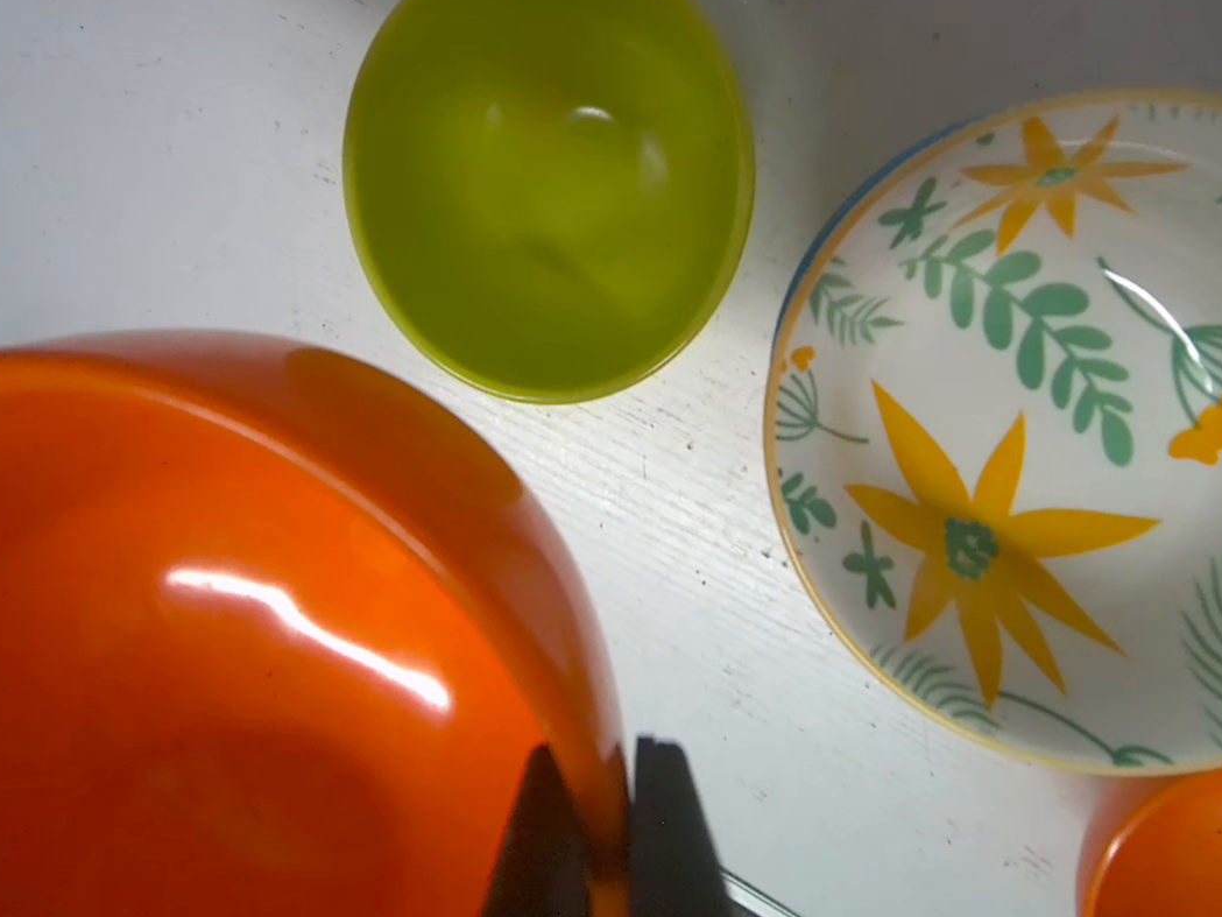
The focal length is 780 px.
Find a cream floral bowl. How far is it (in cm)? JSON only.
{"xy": [1138, 404], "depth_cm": 18.4}
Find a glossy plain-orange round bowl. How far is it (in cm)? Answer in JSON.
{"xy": [168, 633], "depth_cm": 12.6}
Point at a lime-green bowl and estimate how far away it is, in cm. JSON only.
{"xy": [548, 142], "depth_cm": 23.7}
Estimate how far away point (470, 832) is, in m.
0.121
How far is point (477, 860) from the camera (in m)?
0.118
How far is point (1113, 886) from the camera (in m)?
0.203
